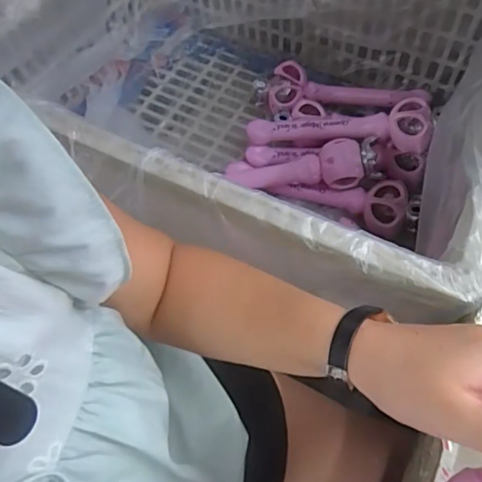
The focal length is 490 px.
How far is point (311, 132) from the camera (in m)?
0.870
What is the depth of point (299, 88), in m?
0.978
